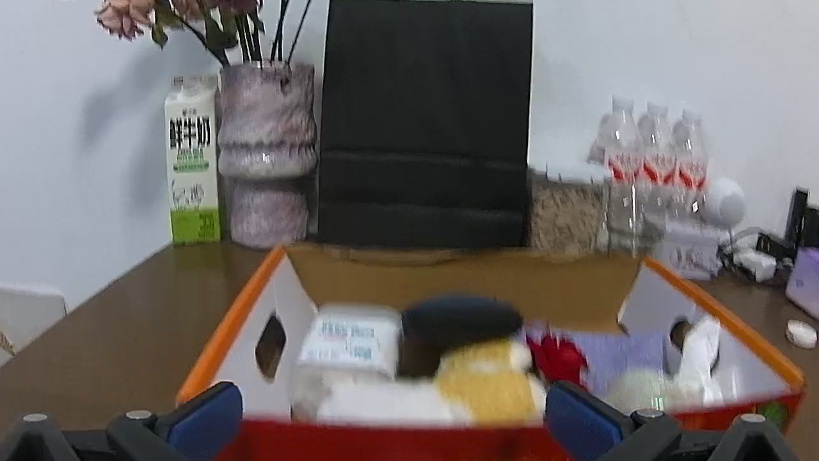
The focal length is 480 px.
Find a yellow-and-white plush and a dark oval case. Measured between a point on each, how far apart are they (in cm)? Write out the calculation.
Yellow-and-white plush: at (463, 389), depth ≈ 23.3 cm
Dark oval case: at (463, 315), depth ≈ 28.5 cm
Gap in the image plane ≈ 3.3 cm
Depth gap = 28.5 - 23.3 = 5.2 cm
Total distance = √(gap in the image plane² + depth gap²) = √(3.3² + 5.2²) = 6.2 cm
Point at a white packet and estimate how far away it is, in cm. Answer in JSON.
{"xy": [349, 344], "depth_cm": 30.0}
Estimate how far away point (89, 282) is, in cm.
80.1
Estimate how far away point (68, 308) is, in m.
0.826
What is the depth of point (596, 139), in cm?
65.3
